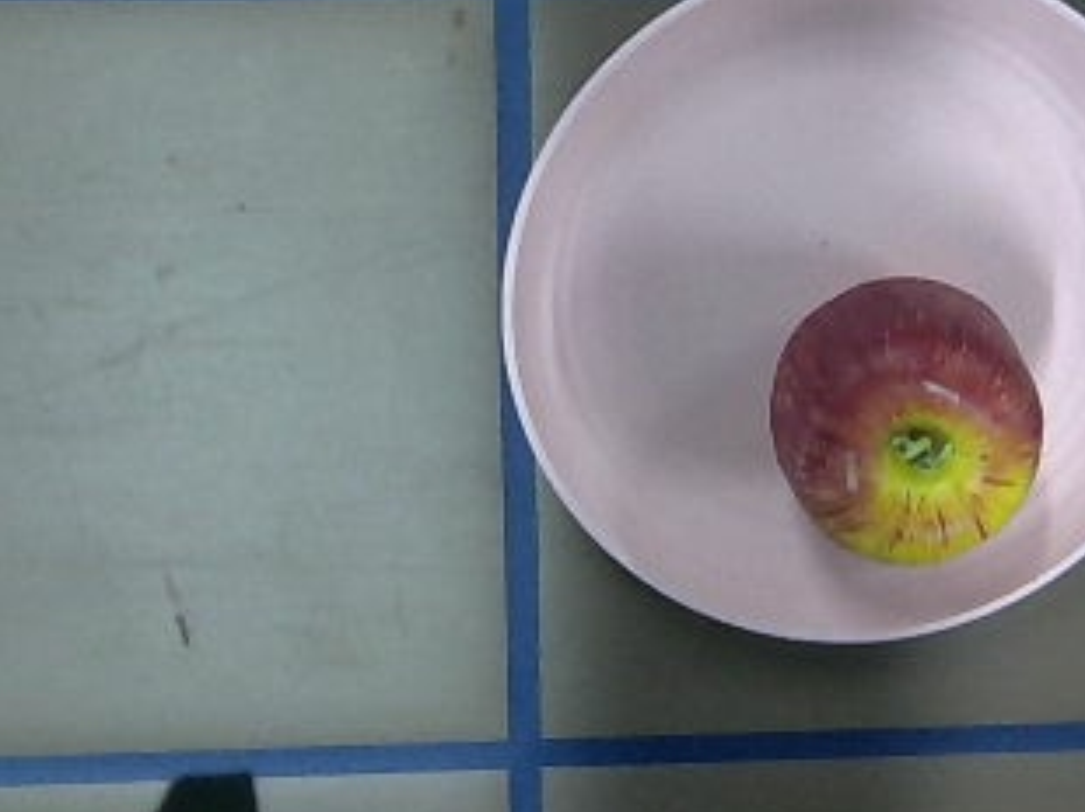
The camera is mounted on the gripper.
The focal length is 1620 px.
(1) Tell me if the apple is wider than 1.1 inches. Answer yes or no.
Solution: yes
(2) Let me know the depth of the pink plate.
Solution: about 18.2 inches
